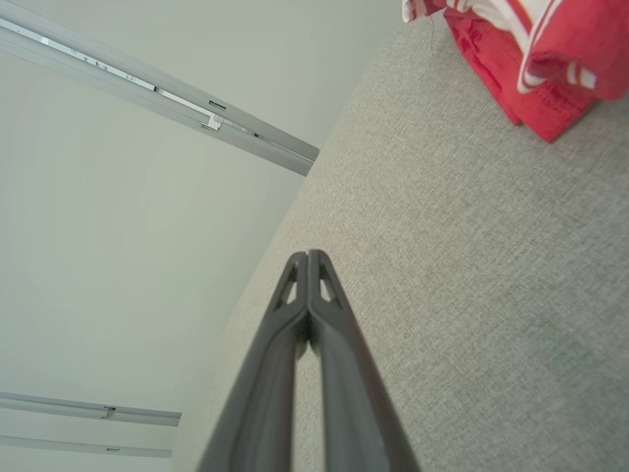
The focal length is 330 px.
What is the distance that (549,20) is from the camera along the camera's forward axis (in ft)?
0.36

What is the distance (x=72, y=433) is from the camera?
903mm

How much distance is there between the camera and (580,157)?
0.14m

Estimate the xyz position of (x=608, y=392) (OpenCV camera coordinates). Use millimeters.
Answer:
(96, 51, 107)

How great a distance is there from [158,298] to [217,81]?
1.720 feet

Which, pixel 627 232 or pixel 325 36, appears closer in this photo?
pixel 627 232

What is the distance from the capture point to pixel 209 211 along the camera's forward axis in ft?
2.32

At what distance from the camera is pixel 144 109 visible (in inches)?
22.74

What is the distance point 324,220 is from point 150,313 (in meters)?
0.68

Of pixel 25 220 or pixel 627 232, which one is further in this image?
pixel 25 220

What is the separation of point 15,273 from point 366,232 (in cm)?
80.2

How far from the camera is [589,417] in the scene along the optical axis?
109 mm

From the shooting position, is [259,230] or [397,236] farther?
[259,230]

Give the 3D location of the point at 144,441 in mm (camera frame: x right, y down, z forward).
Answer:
(-537, 652, 984)

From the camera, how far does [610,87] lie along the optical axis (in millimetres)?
106

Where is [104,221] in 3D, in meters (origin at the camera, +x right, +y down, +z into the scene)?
(-0.442, -0.030, 0.654)

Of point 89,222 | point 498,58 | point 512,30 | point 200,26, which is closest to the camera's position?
point 512,30

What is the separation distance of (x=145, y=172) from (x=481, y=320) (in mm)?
656

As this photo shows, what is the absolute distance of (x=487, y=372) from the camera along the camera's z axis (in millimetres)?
141

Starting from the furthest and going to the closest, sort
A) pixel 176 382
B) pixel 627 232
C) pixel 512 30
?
pixel 176 382 > pixel 512 30 > pixel 627 232

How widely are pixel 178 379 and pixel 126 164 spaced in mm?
654

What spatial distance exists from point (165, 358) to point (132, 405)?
214mm

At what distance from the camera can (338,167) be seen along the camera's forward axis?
1.042 feet
